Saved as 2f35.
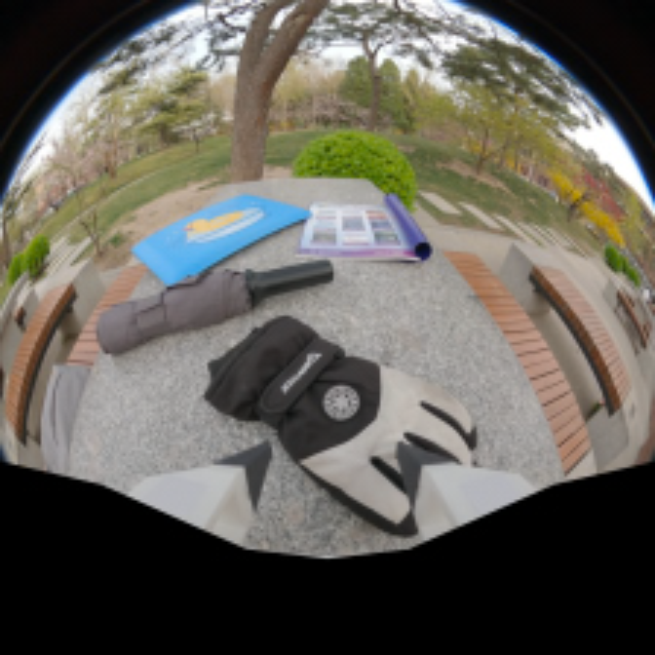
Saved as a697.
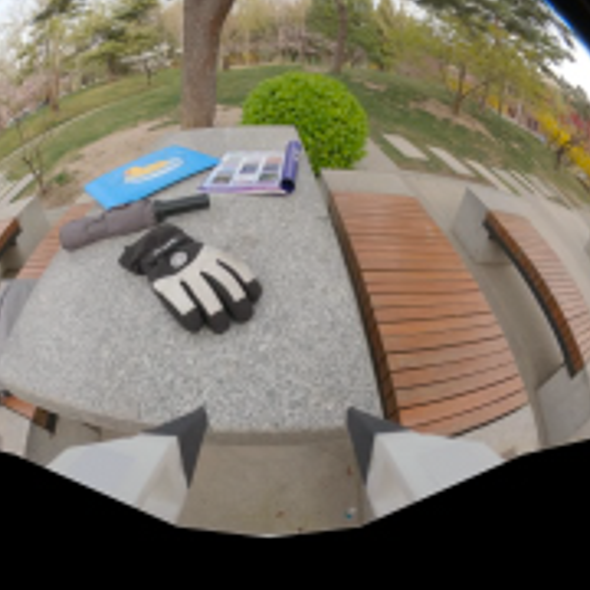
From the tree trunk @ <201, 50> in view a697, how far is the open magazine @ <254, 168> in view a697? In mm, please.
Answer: 2532
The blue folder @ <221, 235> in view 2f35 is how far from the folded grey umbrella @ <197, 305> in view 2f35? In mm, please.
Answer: 215
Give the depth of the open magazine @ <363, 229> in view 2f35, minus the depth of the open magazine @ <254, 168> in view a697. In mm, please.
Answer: -216
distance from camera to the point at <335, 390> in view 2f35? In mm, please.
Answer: 193
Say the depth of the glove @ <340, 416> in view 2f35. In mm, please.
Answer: 180
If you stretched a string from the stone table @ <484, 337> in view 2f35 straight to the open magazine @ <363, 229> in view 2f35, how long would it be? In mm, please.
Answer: 311
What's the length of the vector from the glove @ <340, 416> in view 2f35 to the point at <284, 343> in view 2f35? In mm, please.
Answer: 77
